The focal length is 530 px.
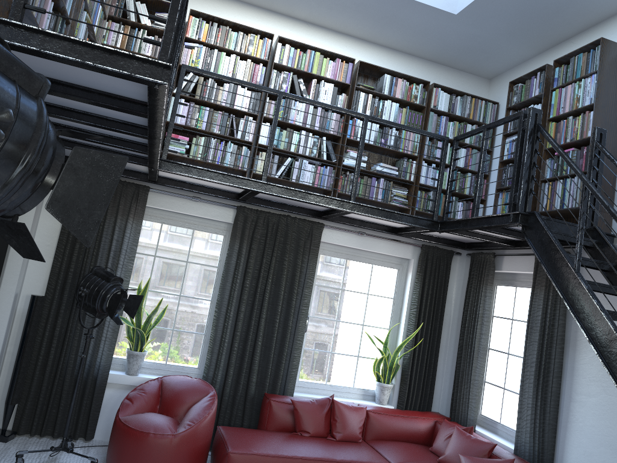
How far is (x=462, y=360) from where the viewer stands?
563 cm

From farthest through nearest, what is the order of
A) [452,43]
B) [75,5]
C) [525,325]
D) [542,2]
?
[452,43], [525,325], [542,2], [75,5]

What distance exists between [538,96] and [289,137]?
8.00 feet

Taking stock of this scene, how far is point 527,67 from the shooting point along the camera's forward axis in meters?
5.81

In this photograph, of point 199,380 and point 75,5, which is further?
point 199,380

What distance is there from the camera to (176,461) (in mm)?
4173

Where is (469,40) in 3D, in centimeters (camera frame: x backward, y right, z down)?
(-563, 170, -179)

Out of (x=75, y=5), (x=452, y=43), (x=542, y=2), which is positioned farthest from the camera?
(x=452, y=43)

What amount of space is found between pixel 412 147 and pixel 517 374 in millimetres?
2517

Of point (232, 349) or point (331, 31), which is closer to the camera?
point (232, 349)

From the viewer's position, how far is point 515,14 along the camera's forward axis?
500 centimetres

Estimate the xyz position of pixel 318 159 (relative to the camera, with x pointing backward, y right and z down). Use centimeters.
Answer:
(-547, 10, -52)

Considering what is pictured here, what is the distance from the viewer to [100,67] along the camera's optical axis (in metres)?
2.15

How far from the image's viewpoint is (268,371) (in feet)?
17.3

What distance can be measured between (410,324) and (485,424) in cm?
123

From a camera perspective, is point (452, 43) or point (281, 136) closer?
point (281, 136)

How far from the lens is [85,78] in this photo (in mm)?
2572

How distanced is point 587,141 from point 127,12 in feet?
14.1

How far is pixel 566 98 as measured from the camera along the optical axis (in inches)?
186

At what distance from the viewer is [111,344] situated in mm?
4927

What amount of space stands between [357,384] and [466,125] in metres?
3.12

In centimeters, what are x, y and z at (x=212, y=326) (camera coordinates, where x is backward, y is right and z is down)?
(-525, -94, 114)

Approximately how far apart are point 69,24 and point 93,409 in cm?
335
